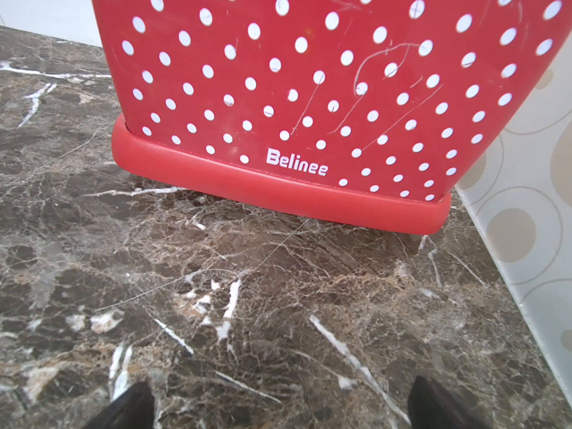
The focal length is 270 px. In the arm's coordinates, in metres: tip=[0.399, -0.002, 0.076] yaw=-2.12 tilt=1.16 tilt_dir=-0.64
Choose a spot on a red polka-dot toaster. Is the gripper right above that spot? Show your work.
Red polka-dot toaster: at (295, 84)
Where the gripper would land: (261, 421)
Gap right in the image ≈ -0.004 m
Gap up in the image ≈ 0.136 m
Image right, in the arm's axes = (cos(yaw), sin(yaw)) = (cos(-2.12), sin(-2.12)) = (-0.522, -0.853)
Image up, in the arm's axes = (-sin(yaw), cos(yaw)) = (0.853, -0.522)
Move = gap right × image right + gap up × image up = -0.004 × (-0.522, -0.853) + 0.136 × (0.853, -0.522) = (0.118, -0.068) m
Target = tip + move = (0.399, -0.002) + (0.118, -0.068) = (0.517, -0.070) m
Length of the move = √(0.118² + (-0.068)²) = 0.136 m
Lined up (within 0.02 m)? 0.136 ≥ 0.02, so no
